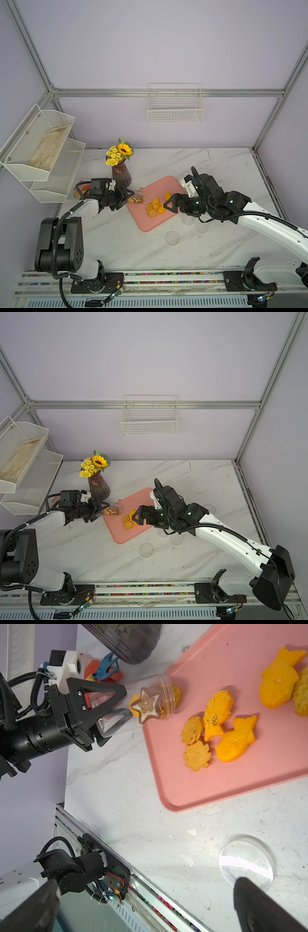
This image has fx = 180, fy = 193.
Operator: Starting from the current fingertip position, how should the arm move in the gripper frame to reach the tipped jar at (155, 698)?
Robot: The move is 0.5 inches right, 2.8 inches up and 9.0 inches forward.
